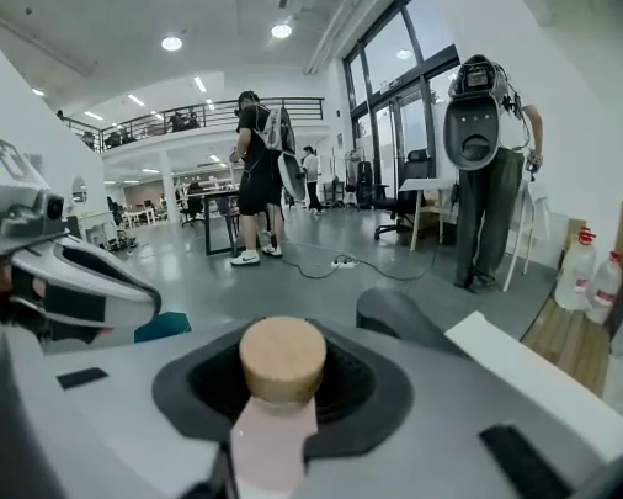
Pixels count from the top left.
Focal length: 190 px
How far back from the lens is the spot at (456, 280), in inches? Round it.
52 in.
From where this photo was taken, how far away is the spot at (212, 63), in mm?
3707 mm.
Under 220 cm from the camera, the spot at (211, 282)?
Yes.
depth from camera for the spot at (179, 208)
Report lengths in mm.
5168 mm.
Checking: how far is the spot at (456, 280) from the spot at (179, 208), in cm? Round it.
691 cm.
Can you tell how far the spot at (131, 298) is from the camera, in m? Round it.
0.09 m.
